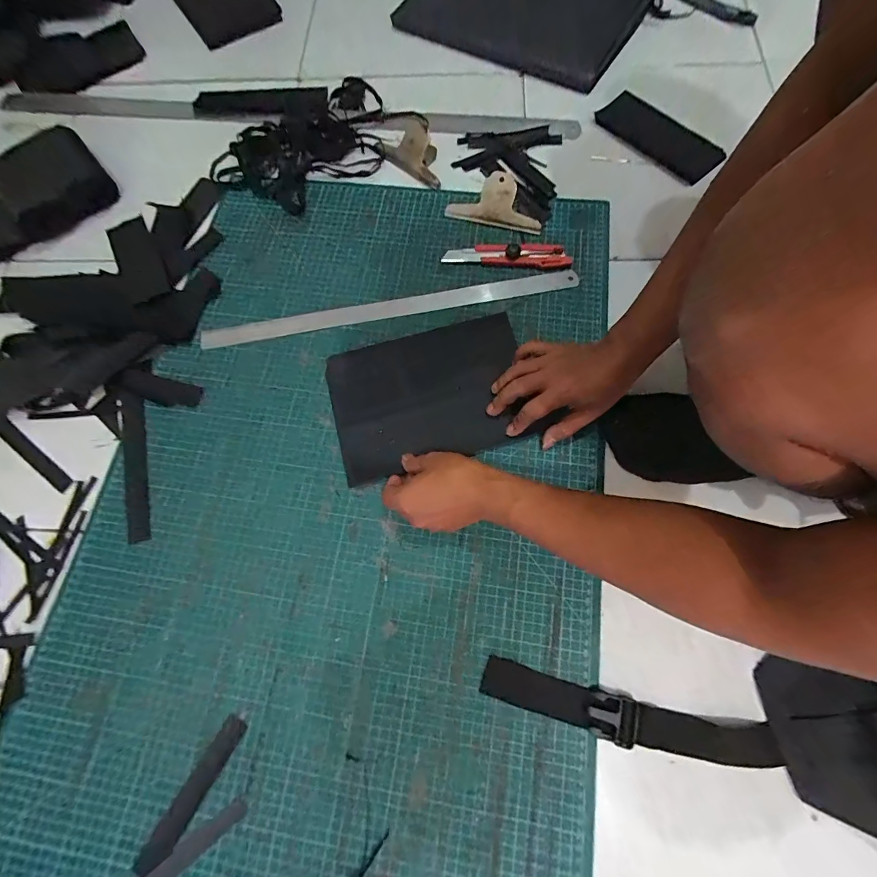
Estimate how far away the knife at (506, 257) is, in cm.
56.0
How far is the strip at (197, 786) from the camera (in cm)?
38.5
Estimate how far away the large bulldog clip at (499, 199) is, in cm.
57.6
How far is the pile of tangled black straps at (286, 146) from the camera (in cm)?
64.0
